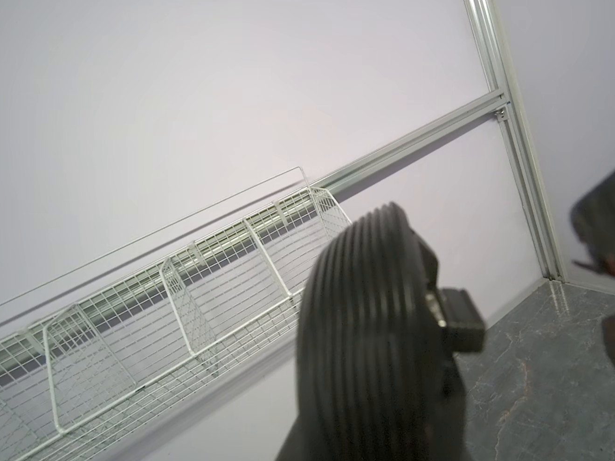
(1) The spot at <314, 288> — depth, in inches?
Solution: 2.6 inches
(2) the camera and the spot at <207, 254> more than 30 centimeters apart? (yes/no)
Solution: Yes
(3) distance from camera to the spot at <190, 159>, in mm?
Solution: 485 millimeters
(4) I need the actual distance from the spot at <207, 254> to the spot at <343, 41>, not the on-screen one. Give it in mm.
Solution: 387 millimeters
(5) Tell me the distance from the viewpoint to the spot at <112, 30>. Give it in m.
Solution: 0.459 meters
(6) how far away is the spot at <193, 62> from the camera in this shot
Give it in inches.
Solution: 18.9 inches
